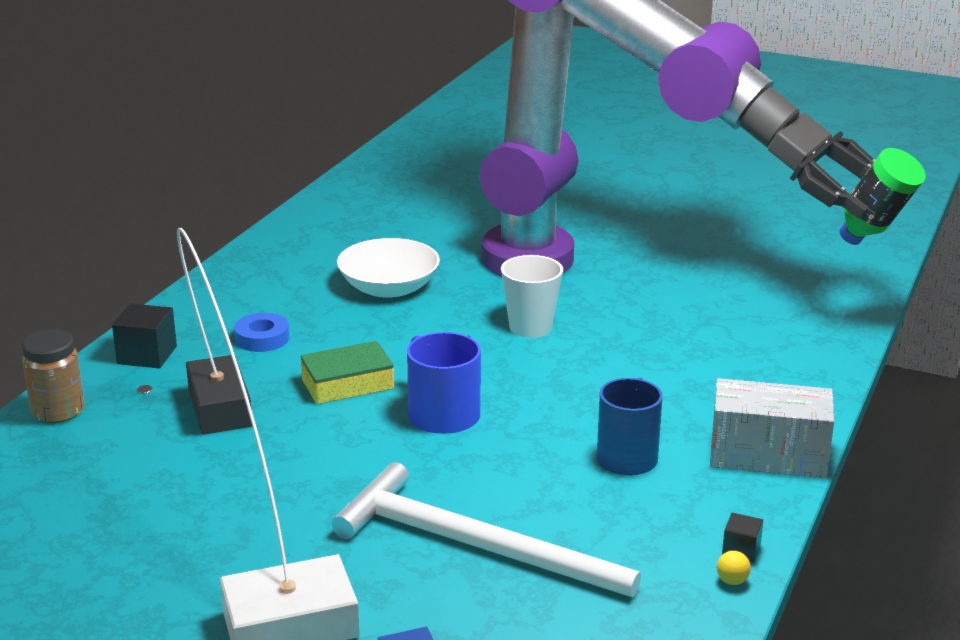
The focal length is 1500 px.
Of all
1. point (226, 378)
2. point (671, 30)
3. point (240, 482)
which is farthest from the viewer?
point (671, 30)

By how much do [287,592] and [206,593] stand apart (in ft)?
0.364

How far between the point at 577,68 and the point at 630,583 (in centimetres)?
154.6

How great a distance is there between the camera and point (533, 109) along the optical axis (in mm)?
1924

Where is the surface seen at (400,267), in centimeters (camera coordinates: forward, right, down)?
(203.4, -10.8, -7.1)

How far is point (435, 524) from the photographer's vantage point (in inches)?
59.25

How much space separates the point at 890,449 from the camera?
2.877m

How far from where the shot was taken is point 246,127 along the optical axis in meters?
4.363

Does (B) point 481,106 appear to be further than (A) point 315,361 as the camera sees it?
Yes

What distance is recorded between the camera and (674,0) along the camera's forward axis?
16.767 ft

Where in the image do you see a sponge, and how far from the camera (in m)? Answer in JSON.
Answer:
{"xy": [347, 372], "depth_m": 1.736}

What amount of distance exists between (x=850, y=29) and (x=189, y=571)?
1907 mm

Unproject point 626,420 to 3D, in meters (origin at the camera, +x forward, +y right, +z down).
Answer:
(1.582, 0.155, 0.106)

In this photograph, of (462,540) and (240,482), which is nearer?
(462,540)

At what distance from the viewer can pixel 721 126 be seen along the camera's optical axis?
252.8 centimetres

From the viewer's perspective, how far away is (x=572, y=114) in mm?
2576

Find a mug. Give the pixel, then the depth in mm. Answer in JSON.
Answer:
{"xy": [629, 426], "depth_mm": 1584}

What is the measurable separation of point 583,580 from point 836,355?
1.851ft

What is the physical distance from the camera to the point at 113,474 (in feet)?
5.289
